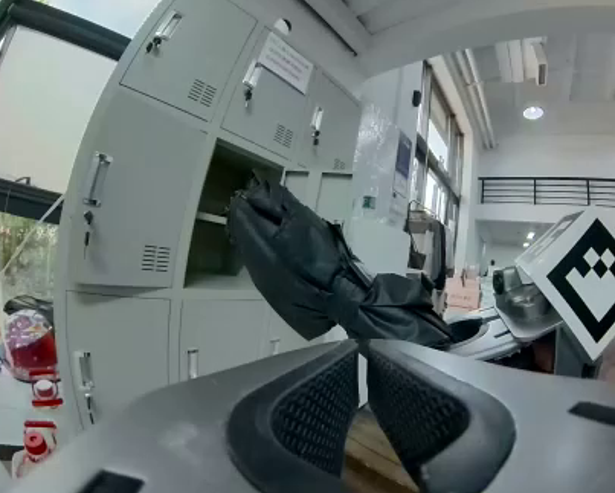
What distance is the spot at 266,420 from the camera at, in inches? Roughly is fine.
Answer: The spot at 266,420 has a depth from the camera of 2 in.
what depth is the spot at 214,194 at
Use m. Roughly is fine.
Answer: The distance from the camera to the spot at 214,194 is 1.02 m.
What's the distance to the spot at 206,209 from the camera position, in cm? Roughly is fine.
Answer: From where the picture was taken, the spot at 206,209 is about 101 cm away.
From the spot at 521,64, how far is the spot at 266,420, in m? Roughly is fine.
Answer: distance from the spot at 521,64 to the spot at 266,420 is roughly 6.52 m
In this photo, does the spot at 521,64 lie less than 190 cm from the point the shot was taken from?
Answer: no
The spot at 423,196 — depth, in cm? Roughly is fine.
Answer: The z-distance from the camera to the spot at 423,196 is 330 cm.
